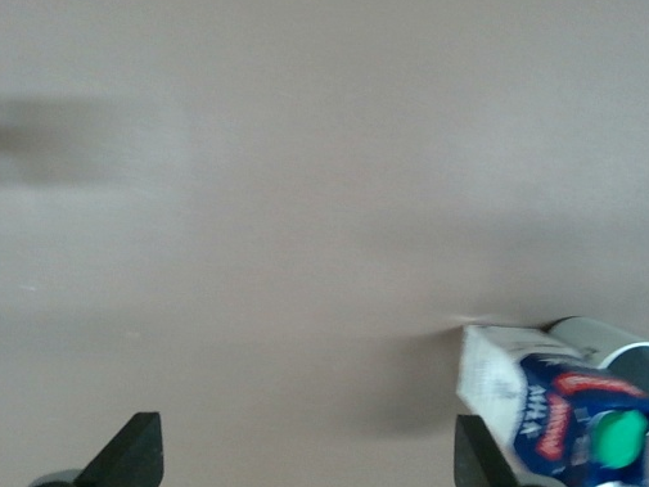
1. Looking at the gripper, is the green cap seen at (620,433) off to its left or its right?
A: left B: right
B
2. How far is the cup seen at (639,360) from the end effector fingertips?
A: 4.1 in B: 32.0 in C: 16.2 in D: 8.2 in
C
3. How far past the fingertips, in the pointing direction, is the green cap seen at (620,433)?
A: 5.1 in B: 10.3 in
A
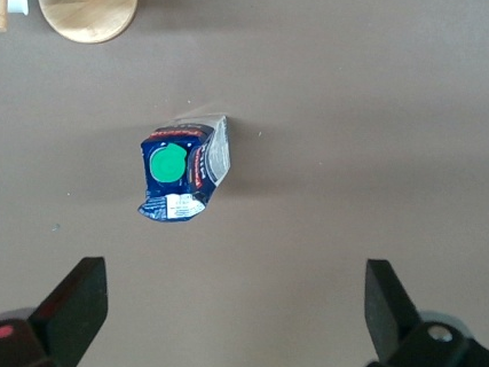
4. Looking at the gripper, is the green cap seen at (170,158) off to its left or its right?
A: left B: right
A
5. How far past the fingertips, in the pointing direction, is the green cap seen at (170,158)?
A: 18.7 in B: 9.4 in
B
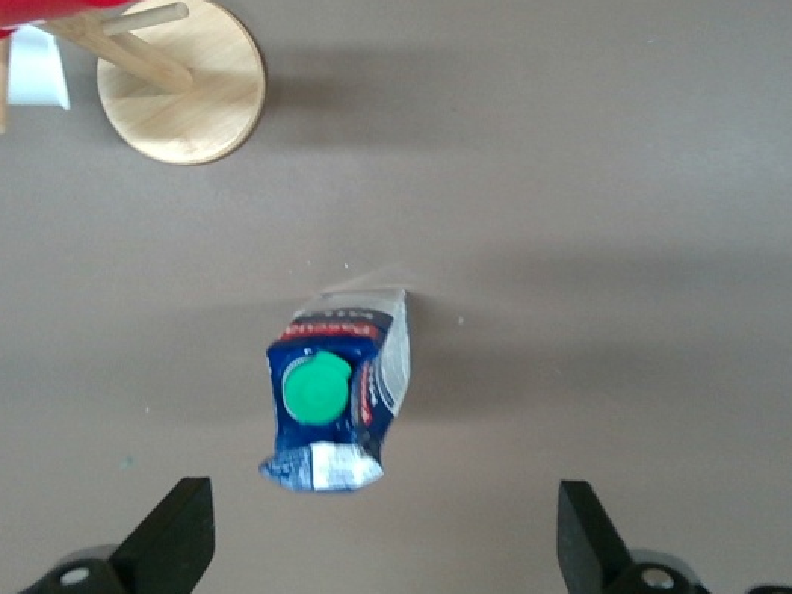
6. Looking at the gripper, is the green cap seen at (318,384) off to its left or its right?
A: left B: right
A
7. How far past the fingertips, in the pointing direction, is the green cap seen at (318,384)?
A: 0.8 in B: 1.4 in C: 4.9 in D: 2.6 in
C
